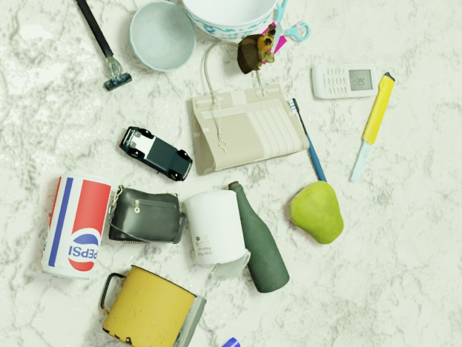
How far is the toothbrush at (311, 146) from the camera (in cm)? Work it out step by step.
Edge pixels: (292, 98), (322, 181)
True span across the line of sight ≈ 14.9 cm
Apparent span = √((322 - 292)² + (181 - 98)²) = 88 px
Focal length ≈ 680 px
Distance from the camera = focal length · true span / apparent span = 680 · 14.9 / 88 = 115.1 cm
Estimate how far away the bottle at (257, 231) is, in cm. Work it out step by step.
Edge pixels: (230, 183), (275, 291)
True span across the line of sight ≈ 18.0 cm
Apparent span = √((275 - 230)² + (291 - 183)²) = 117 px
Distance from the camera = focal length · true span / apparent span = 680 · 18.0 / 117 = 104.6 cm
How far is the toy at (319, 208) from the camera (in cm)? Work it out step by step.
Edge pixels: (320, 180), (320, 244)
True span across the line of sight ≈ 10.4 cm
Apparent span = 244 - 180 = 64 px
Distance from the camera = focal length · true span / apparent span = 680 · 10.4 / 64 = 110.5 cm
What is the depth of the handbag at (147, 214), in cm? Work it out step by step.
Edge pixels: (110, 219), (186, 220)
True span across the line of sight ≈ 10.7 cm
Apparent span = √((186 - 110)² + (220 - 219)²) = 76 px
Distance from the camera = focal length · true span / apparent span = 680 · 10.7 / 76 = 95.7 cm
